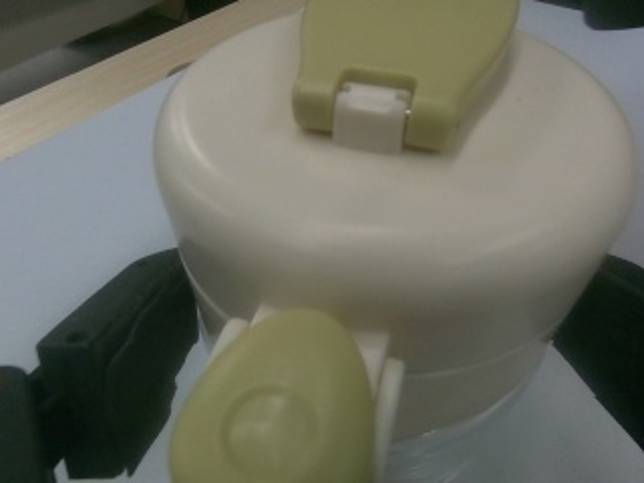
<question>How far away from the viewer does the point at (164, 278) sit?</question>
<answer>Roughly 3.1 inches</answer>
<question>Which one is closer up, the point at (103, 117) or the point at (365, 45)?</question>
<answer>The point at (365, 45)</answer>
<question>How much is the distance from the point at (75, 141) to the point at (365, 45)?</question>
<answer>Roughly 10.0 inches</answer>
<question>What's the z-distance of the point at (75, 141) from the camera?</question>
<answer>Roughly 10.2 inches</answer>
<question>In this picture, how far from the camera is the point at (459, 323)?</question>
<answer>Roughly 1.9 inches</answer>
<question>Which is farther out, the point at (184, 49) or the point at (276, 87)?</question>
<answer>The point at (184, 49)</answer>
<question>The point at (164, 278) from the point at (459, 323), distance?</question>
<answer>Roughly 2.1 inches</answer>
